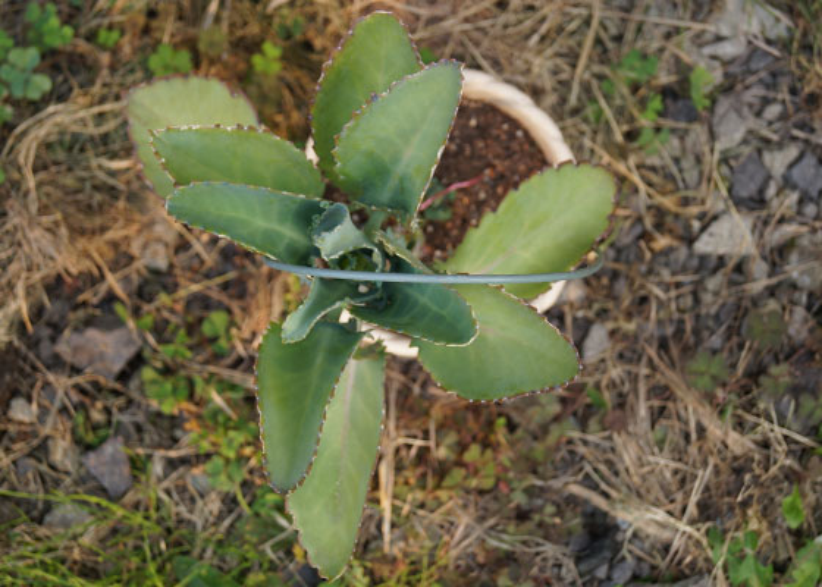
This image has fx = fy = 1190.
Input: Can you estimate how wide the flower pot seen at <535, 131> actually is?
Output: about 168 millimeters
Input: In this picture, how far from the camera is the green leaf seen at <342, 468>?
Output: about 643 millimeters
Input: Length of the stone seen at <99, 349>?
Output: about 61 millimeters
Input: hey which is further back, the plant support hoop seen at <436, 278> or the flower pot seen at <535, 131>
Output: the flower pot
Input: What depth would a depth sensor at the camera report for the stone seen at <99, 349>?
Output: about 887 millimeters
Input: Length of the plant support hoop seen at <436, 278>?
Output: about 160 millimeters
